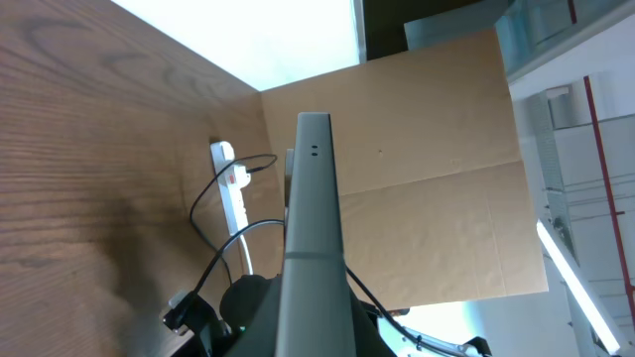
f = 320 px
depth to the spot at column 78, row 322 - 33.7 cm.
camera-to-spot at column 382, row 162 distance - 101.9 cm.
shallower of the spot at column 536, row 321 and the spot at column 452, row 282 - The spot at column 452, row 282.
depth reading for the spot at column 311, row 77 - 106.2 cm.
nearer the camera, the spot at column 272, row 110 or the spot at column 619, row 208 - The spot at column 272, row 110.
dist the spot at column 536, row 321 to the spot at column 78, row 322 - 402.3 cm.
